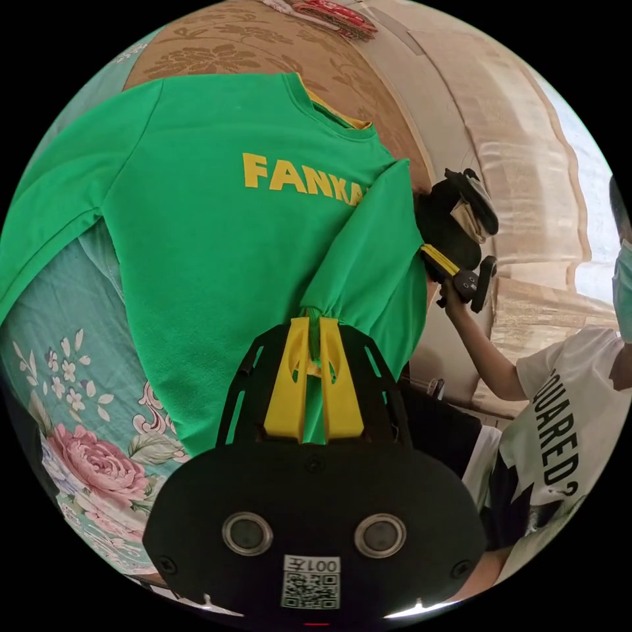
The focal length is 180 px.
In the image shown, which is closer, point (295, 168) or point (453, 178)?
point (295, 168)

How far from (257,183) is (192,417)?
25.8cm

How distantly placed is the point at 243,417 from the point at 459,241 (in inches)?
24.87

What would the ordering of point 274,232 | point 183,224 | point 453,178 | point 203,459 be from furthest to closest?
point 453,178 > point 274,232 > point 183,224 > point 203,459

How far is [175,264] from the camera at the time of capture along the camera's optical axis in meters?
0.13

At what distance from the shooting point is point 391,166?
317 mm

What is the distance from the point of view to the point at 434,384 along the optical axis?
134.8cm

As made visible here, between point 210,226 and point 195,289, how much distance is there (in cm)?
6.3

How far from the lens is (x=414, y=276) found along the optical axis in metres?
0.43

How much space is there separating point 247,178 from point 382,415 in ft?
0.80

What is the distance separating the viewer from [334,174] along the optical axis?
24.4cm

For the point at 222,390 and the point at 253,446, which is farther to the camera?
the point at 222,390

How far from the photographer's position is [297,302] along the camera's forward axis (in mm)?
214

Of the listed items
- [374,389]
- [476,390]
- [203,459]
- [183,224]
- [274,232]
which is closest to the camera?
[203,459]

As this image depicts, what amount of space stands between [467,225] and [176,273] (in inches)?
24.90

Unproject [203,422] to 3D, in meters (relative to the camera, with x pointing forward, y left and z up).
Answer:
(0.147, 0.117, -0.102)

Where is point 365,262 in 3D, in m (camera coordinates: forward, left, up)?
(0.288, -0.074, 0.096)

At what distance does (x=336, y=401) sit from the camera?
0.236 ft

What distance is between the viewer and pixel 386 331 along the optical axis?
0.36 meters

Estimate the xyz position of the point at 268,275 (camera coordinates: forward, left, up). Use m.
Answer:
(0.191, 0.055, 0.049)

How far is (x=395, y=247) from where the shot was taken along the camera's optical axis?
1.143 feet

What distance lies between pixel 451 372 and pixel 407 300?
5.250ft
